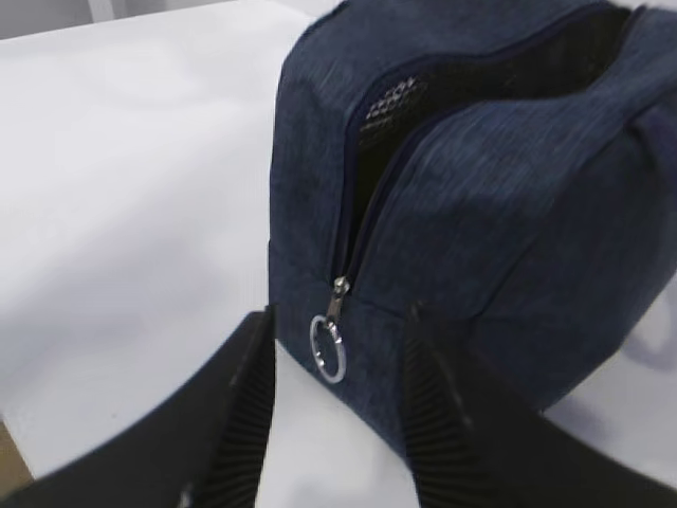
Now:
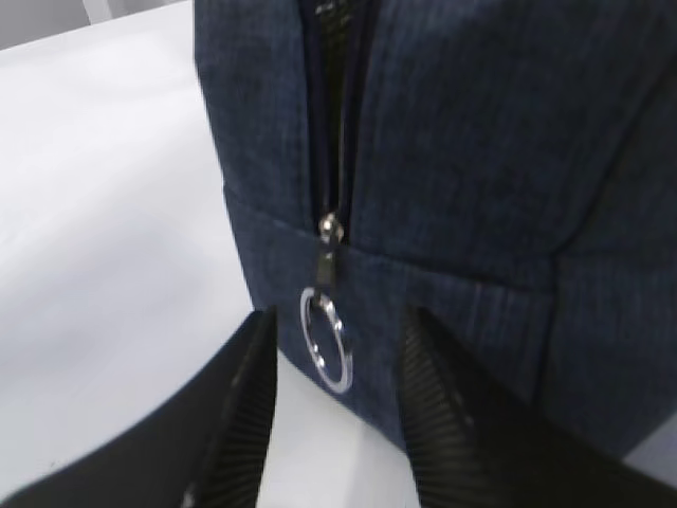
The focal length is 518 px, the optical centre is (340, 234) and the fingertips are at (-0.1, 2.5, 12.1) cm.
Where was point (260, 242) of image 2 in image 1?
[290, 284]
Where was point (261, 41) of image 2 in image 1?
[313, 176]
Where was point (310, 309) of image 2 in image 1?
[317, 328]
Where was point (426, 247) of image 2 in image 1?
[399, 305]
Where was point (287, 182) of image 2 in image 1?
[318, 253]
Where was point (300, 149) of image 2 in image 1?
[331, 237]
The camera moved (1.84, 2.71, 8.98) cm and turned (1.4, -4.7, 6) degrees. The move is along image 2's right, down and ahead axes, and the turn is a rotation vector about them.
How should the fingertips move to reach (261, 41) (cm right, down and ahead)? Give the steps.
In image 1: (313, 176)
Lens distortion: small
Without the rotation = (313, 176) rotated by (-1.4, 4.7, -6) degrees = (350, 190)
Parallax in y = 190 - 41 = 149 px
Pixels from centre = 190 - 234 = -44 px
Depth = (focal length × move down - pixels from centre × move ahead) / parallax = (518 × 2.71 - (-44) × 8.98) / 149 = (1403.78 - (-395.12)) / 149 = 1798.9 / 149 = 12.1 cm
Right of the camera = (x - centre x) × depth / focal length = (261 - 340) × 12.1 / 518 = -1.8 cm
Down from the camera = (y - centre y) × depth / focal length = (41 - 234) × 12.1 / 518 = -4.5 cm
Offset = (right, down, depth) - fingertips = (-1.8, -4.5, 12.1) - (-0.1, 2.5, 12.1) = (-1.7, -7.0, 0.0) cm
Is that point where the fingertips would close? no
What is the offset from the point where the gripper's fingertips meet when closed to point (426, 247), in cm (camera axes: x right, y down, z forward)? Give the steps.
In image 1: (399, 305)
Lens distortion: small
Without the rotation = (399, 305) rotated by (-1.4, 4.7, -6) degrees = (451, 310)
Parallax in y = 310 - 247 = 63 px
Pixels from centre = 310 - 234 = 76 px
Depth = (focal length × move down - pixels from centre × move ahead) / parallax = (518 × 2.71 - 76 × 8.98) / 63 = (1403.78 - 682.48) / 63 = 721.3 / 63 = 11.4 cm
Right of the camera = (x - centre x) × depth / focal length = (426 - 340) × 11.4 / 518 = 1.9 cm
Down from the camera = (y - centre y) × depth / focal length = (247 - 234) × 11.4 / 518 = 0.3 cm
Offset = (right, down, depth) - fingertips = (1.9, 0.3, 11.4) - (-0.1, 2.5, 12.1) = (2.0, -2.2, -0.7) cm
Is that point where the fingertips would close? no
